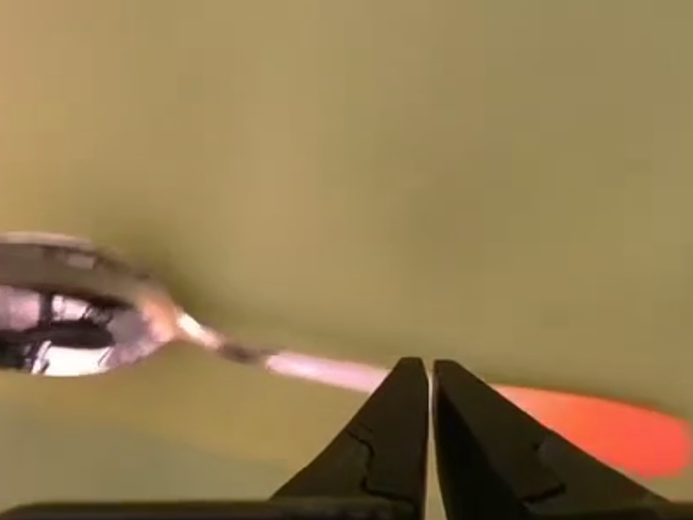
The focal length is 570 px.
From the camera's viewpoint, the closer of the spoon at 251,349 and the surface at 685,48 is the surface at 685,48.
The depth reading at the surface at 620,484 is 5.8 centimetres.
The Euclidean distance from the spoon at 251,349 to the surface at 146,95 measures 5.7 centimetres.
